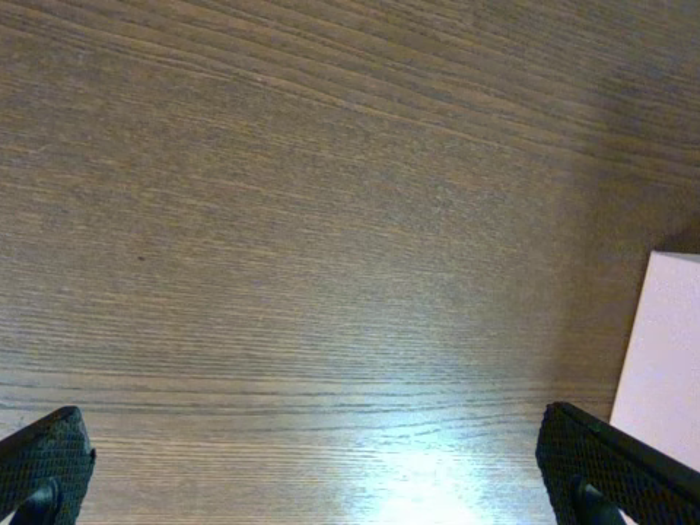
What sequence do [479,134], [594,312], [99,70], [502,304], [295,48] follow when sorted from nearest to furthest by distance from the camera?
1. [99,70]
2. [295,48]
3. [479,134]
4. [502,304]
5. [594,312]

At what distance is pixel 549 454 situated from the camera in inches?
3.76

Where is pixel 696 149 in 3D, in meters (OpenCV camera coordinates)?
(0.206, -0.067, 0.293)

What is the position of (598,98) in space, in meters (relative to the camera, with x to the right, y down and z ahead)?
(0.135, -0.090, 0.266)

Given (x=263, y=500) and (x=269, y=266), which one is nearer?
(x=269, y=266)

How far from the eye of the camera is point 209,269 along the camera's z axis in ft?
0.729

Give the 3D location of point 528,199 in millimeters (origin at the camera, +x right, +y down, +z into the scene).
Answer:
(97, -35, 266)

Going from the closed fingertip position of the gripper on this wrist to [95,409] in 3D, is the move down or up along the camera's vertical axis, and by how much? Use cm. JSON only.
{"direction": "down", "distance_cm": 3.7}

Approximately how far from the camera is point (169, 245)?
21.5cm

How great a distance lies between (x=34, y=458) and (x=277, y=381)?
17.4 centimetres

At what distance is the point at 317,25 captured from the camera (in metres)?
0.214

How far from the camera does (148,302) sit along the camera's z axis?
0.711ft

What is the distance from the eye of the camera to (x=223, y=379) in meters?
0.235

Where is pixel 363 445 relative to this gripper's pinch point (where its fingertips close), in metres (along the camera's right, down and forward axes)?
(0.015, 0.069, 0.173)

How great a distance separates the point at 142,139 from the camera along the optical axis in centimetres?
20.2

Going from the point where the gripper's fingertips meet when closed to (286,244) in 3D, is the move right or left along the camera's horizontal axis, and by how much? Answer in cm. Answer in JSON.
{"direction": "left", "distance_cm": 2.4}

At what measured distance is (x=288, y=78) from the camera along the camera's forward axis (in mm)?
215

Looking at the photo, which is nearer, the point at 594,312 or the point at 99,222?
the point at 99,222

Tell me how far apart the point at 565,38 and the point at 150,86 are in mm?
209

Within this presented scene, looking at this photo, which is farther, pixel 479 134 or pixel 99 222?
pixel 479 134

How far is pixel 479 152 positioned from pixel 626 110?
94mm

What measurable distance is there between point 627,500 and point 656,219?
27.2 cm

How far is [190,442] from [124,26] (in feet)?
0.646

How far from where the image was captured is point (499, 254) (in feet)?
0.878

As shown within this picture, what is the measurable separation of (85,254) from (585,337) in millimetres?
283

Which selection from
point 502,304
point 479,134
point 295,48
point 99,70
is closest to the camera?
point 99,70

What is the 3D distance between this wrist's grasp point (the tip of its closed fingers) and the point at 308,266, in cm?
14.6
